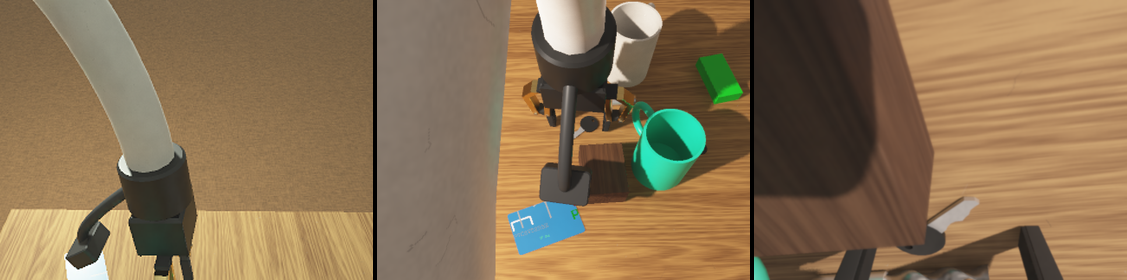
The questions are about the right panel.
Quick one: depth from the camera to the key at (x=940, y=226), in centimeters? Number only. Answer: 12.5
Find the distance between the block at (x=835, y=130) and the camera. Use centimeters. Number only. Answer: 5.1
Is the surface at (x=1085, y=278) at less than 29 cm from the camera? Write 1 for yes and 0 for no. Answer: 1
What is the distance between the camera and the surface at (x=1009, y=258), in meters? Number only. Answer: 0.142
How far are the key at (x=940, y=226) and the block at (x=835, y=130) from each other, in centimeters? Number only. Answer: 8.7
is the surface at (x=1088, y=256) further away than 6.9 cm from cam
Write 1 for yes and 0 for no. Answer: 1
